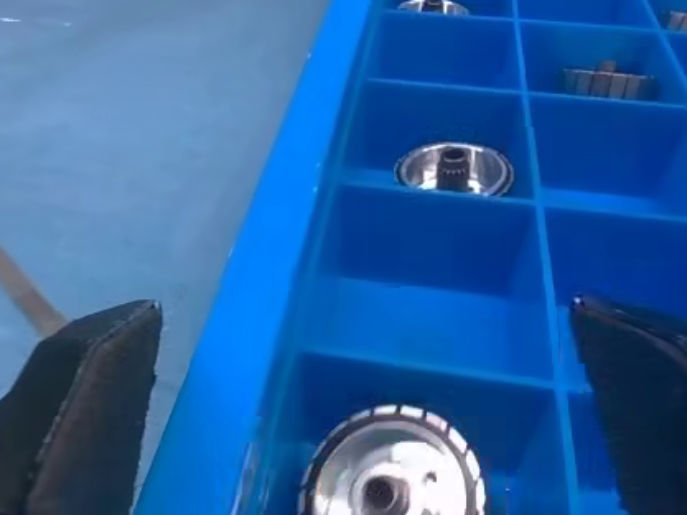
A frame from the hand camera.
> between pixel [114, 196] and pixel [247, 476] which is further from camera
Pixel [114, 196].
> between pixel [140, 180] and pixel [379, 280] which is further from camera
Pixel [140, 180].
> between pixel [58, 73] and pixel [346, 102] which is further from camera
Pixel [58, 73].
